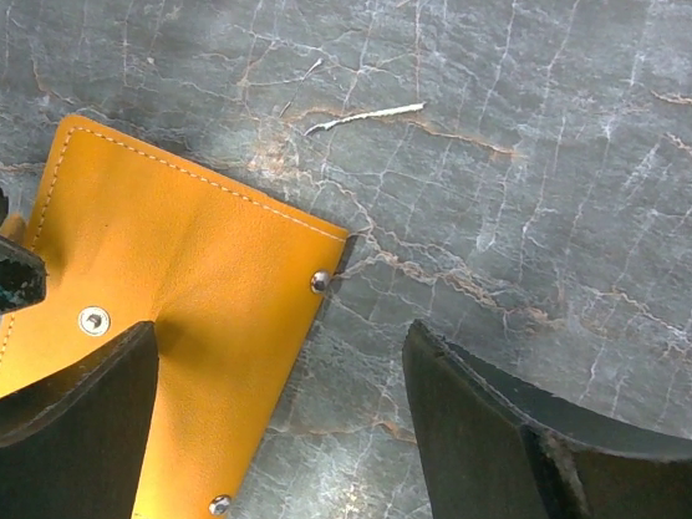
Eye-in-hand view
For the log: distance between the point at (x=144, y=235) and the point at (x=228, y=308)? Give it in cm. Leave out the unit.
3.2

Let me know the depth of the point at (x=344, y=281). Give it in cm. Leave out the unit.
15.8

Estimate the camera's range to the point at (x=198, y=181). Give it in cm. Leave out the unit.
15.1

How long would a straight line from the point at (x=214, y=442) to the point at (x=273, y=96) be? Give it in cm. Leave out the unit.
10.4

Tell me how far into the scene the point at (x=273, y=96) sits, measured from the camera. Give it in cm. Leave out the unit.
15.7

